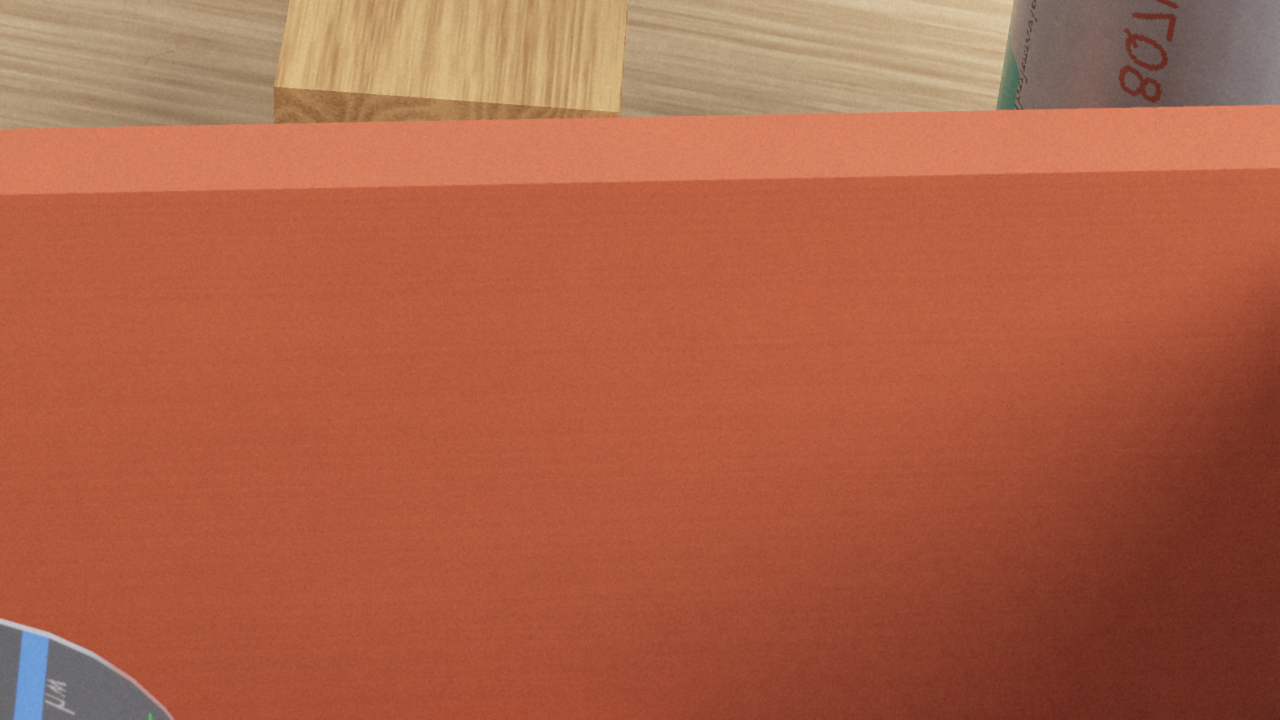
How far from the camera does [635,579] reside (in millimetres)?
524

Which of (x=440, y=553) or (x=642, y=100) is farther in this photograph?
(x=642, y=100)

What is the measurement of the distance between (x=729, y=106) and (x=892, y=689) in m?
0.16

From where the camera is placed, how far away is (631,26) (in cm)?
68.8

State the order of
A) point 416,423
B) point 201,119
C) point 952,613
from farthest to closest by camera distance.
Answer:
point 201,119 > point 952,613 > point 416,423

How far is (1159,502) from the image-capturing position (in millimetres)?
523

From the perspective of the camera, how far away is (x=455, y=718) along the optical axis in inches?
21.30

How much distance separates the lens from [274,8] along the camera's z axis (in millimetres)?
685

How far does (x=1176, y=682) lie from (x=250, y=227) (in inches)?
6.75

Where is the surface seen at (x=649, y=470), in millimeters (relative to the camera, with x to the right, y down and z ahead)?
(1, 16, 508)

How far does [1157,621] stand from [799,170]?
0.361 ft

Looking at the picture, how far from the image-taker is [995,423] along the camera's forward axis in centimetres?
50.8

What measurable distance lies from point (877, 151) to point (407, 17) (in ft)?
0.46

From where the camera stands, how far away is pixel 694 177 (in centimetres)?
47.1

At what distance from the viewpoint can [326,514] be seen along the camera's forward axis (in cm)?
50.8

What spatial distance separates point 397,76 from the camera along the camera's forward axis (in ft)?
1.92

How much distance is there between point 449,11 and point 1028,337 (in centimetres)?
14.3

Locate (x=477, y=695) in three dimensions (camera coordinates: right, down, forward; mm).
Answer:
(-24, 51, 538)

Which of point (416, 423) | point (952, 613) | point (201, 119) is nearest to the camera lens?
point (416, 423)

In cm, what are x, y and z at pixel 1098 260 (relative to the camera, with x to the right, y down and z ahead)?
(6.3, -1.4, 48.8)

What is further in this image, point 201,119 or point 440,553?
point 201,119
